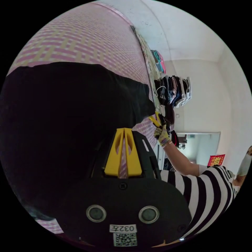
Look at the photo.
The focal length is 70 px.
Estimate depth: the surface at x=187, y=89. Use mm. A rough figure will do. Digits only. 691
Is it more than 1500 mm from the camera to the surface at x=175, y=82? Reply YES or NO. NO
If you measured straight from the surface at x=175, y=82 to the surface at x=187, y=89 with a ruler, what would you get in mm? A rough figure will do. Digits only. 181
